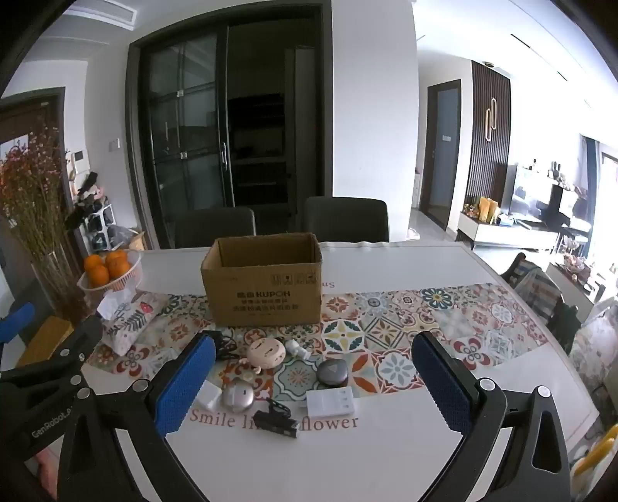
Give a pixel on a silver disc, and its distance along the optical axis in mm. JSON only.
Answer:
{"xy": [238, 398], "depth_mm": 324}

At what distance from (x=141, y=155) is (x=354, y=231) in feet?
5.782

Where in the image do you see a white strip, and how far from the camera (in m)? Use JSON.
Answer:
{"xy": [332, 402], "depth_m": 0.334}

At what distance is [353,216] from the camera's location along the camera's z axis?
3.287 feet

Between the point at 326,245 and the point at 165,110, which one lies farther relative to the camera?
the point at 165,110

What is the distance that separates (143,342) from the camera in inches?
17.10

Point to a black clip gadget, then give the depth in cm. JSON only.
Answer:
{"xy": [276, 421], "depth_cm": 29.5}

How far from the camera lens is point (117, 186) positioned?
1420mm

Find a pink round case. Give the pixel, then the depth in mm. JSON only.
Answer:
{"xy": [265, 350], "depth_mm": 404}

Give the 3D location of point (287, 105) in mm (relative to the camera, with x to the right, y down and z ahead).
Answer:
(-180, -1171, 1453)

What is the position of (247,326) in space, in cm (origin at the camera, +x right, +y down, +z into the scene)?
(-14.3, 13.4, 49.9)

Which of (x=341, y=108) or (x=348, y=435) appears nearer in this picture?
(x=348, y=435)

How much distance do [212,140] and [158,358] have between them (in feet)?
5.179

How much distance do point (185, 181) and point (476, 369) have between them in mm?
2012

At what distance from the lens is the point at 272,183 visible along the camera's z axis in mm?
2640

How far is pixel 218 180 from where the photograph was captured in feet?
5.281

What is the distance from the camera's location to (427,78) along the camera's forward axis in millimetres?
2519

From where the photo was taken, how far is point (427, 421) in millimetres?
297

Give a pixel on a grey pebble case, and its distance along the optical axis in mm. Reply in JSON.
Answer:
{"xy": [332, 372], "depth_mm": 374}

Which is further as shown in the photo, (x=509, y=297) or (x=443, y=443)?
(x=509, y=297)

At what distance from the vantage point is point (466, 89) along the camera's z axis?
5.896ft

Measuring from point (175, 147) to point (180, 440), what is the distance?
1.874 meters
